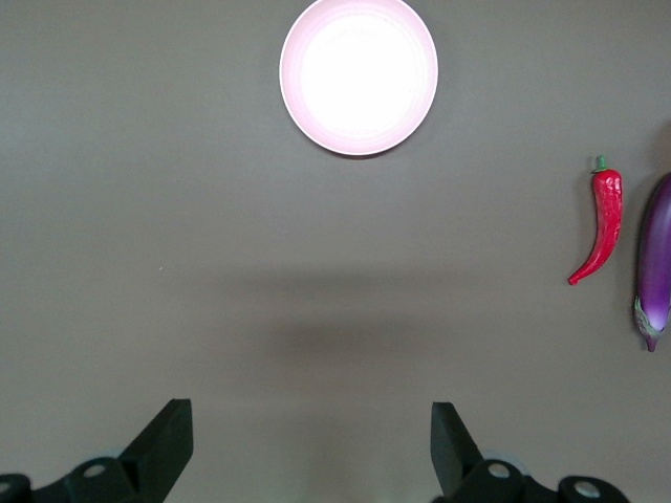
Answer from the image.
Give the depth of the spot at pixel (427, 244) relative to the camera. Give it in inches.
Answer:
Estimated at 22.1 inches.
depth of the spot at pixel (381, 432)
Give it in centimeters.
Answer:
61.3 centimeters.
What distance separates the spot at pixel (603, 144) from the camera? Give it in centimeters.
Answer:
It's about 53.4 centimeters away.
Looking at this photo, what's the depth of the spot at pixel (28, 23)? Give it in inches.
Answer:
Around 20.7 inches.
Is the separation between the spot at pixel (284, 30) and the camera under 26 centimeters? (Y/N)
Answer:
N
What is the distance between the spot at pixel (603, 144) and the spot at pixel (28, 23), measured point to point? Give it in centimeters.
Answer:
Estimated: 76.8 centimeters.
